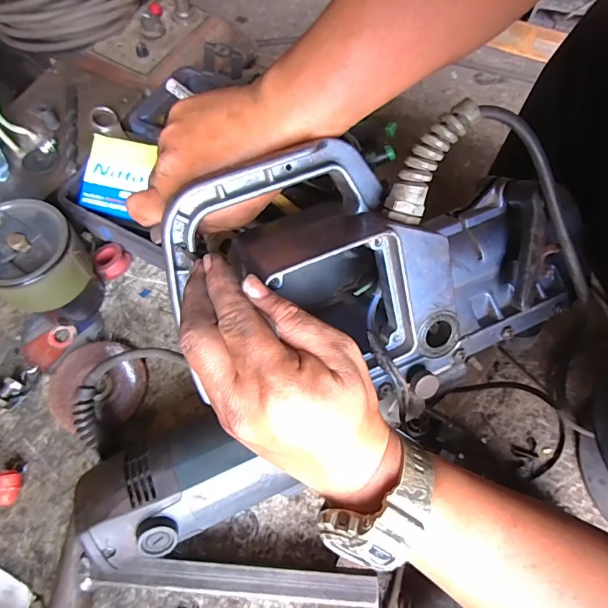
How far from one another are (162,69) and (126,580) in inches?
24.32

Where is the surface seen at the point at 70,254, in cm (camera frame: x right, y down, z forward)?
(-20.6, -4.4, 37.4)

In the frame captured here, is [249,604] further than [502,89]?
No

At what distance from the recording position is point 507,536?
23.6 centimetres

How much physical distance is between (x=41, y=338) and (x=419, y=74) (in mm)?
431

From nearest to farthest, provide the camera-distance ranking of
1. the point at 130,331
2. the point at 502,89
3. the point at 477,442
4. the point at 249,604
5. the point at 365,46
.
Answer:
the point at 365,46 < the point at 249,604 < the point at 130,331 < the point at 477,442 < the point at 502,89

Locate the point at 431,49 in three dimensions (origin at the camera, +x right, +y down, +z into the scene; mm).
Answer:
(78, -155, 259)

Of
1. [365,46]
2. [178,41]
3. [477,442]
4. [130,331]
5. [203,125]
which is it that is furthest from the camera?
[477,442]

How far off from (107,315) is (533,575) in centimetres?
42.9

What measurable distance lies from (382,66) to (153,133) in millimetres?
307

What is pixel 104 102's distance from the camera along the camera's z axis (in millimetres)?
488

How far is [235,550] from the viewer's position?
36.6cm

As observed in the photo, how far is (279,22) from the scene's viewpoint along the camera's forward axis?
1.081m

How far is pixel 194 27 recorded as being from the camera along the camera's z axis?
637 millimetres

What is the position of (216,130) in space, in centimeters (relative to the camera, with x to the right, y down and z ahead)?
(-5.9, -11.6, 28.3)

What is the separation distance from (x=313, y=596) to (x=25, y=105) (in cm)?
57.5

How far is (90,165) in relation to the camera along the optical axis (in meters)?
0.440

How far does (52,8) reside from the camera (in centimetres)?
57.3

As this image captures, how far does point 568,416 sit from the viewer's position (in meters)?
0.700

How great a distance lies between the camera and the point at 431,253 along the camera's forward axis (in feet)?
0.937

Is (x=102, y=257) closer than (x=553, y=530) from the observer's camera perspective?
No

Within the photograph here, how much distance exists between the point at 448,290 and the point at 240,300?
15.9 cm

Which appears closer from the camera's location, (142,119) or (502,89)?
(142,119)
